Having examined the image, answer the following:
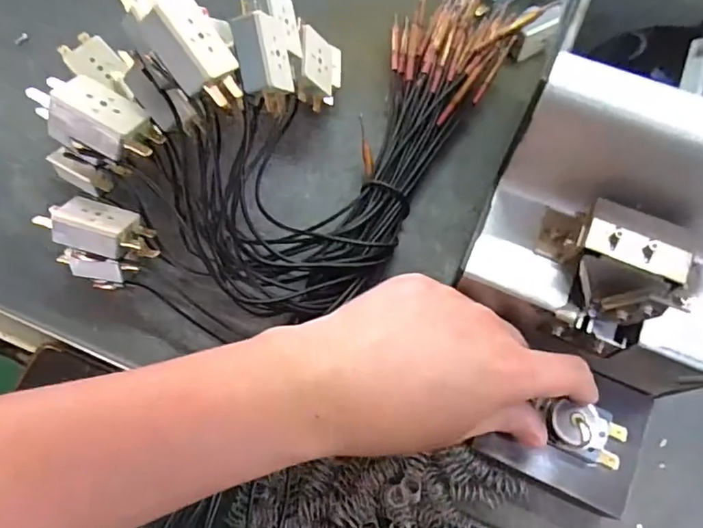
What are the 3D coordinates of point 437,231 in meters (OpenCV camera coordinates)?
(0.058, -0.022, 0.357)

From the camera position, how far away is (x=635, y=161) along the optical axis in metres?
0.227

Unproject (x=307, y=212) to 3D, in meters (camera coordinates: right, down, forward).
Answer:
(-0.029, -0.034, 0.352)

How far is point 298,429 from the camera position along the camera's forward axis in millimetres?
199

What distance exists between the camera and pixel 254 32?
0.885 feet

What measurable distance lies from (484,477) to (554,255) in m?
0.127

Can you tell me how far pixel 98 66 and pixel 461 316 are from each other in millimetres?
277

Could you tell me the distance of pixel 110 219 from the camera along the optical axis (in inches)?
11.65

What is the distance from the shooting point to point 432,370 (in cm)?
21.2

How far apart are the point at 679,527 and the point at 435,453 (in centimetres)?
14.0

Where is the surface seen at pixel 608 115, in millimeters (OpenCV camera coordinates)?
(103, -59, 211)

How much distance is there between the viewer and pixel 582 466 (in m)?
0.274

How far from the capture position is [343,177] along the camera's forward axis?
14.48 inches

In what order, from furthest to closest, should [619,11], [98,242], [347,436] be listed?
1. [98,242]
2. [619,11]
3. [347,436]

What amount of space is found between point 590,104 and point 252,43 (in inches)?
6.54

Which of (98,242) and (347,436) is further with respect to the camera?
(98,242)

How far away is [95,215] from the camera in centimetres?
29.4

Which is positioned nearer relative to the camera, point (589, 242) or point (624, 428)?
point (589, 242)

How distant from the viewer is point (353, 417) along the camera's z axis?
0.669ft

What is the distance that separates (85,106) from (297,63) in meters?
0.126

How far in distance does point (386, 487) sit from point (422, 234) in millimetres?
161

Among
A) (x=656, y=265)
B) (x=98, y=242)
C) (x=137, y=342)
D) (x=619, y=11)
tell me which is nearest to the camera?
(x=656, y=265)

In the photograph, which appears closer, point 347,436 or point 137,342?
point 347,436
